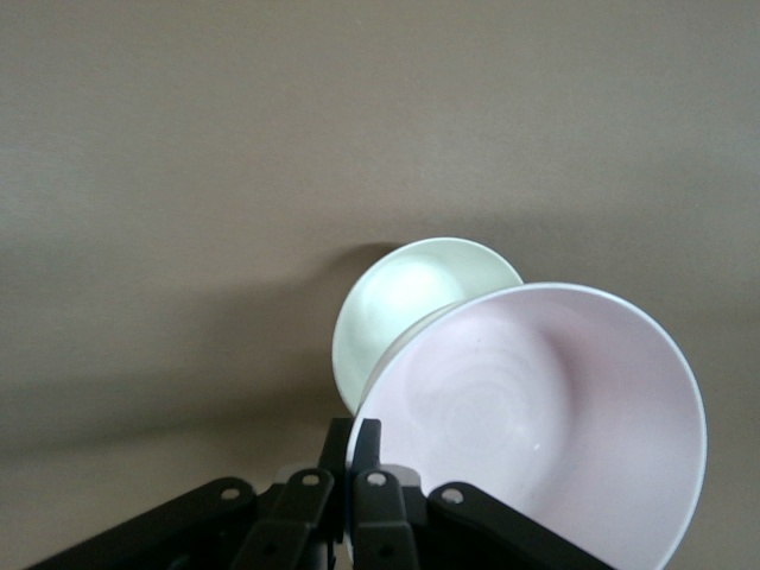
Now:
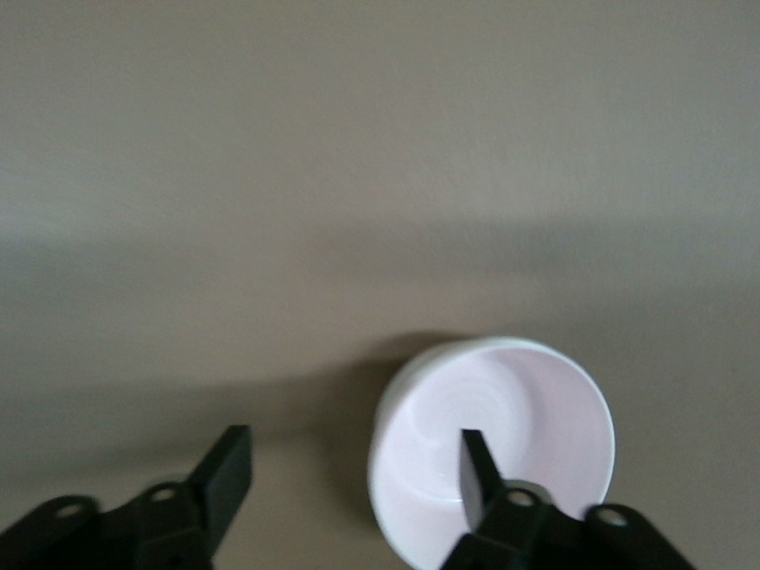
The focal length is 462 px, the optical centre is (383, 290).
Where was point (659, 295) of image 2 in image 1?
[592, 227]
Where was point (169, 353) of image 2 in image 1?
[155, 273]
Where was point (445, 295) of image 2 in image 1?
[406, 223]
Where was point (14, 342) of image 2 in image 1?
[7, 261]
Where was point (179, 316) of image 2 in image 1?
[164, 239]
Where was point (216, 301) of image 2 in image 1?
[198, 225]
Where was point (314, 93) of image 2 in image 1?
[284, 34]
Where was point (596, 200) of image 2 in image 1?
[537, 140]
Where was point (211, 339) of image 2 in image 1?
[194, 260]
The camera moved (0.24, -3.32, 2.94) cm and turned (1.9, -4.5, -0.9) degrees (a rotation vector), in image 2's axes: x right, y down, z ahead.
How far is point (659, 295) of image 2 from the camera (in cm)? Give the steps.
Match in image 1: (592, 227)
Lens distortion: small
Without the rotation = (592, 227) rotated by (-1.9, 4.5, 0.9) degrees = (637, 244)
Parallax in y = 244 − 295 = -51 px
Pixels from centre = 244 − 290 = -46 px
Depth = (focal length × move down − pixels from centre × move ahead) ÷ parallax = (462 × (-3.32) − (-46) × 2.94) ÷ (-51) = (-1533.84 − (-135.24)) ÷ (-51) = -1398.6 ÷ (-51) = 27.4 cm
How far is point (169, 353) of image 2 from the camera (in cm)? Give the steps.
Match in image 1: (155, 273)
Lens distortion: small
Without the rotation = (155, 273) rotated by (-1.9, 4.5, 0.9) degrees = (199, 285)
Parallax in y = 285 − 353 = -68 px
Pixels from centre = 285 − 290 = -5 px
Depth = (focal length × move down − pixels from centre × move ahead) ÷ parallax = (462 × (-3.32) − (-5) × 2.94) ÷ (-68) = (-1533.84 − (-14.7)) ÷ (-68) = -1519.14 ÷ (-68) = 22.3 cm
